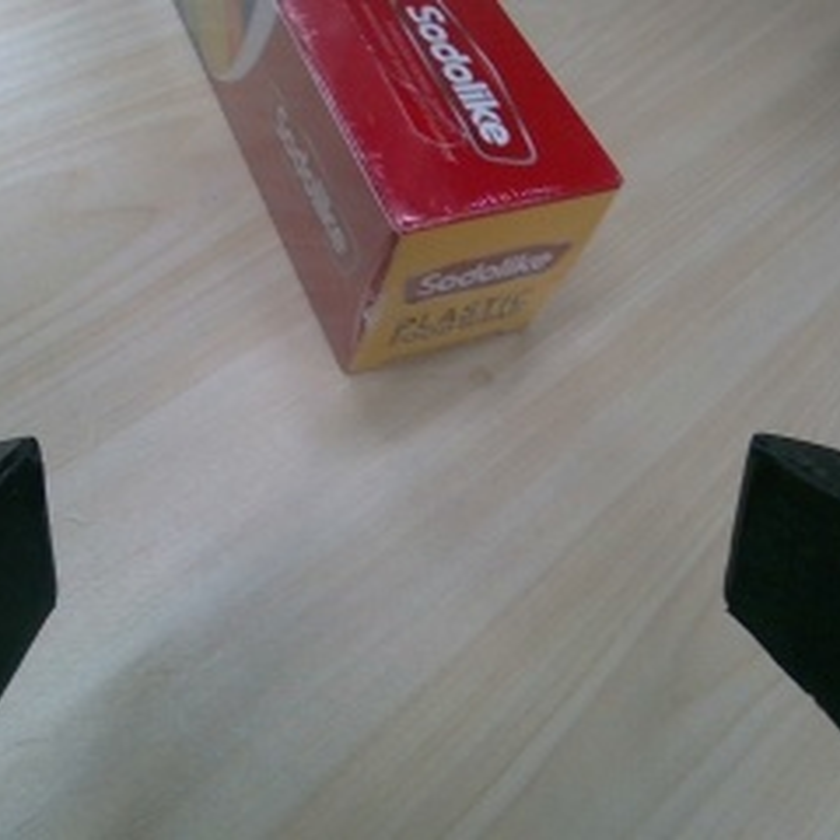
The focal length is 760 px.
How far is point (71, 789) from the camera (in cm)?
13.4
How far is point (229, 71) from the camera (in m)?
0.201
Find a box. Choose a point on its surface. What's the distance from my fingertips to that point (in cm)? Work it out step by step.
Where the fingertips would meet: at (380, 470), depth: about 11.4 cm
Box: at (435, 173), depth: about 14.6 cm
Forward = object depth - fingertip depth = 14.6 - 11.4 = 3.2 cm
Right of the fingertips: about 1.4 cm
Down from the fingertips: about -5.5 cm
Total distance = sqrt(forward^2 + right^2 + down^2) = sqrt(3.2^2 + 1.4^2 + (-5.5)^2) = 6.5 cm
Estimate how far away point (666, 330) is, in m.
0.202
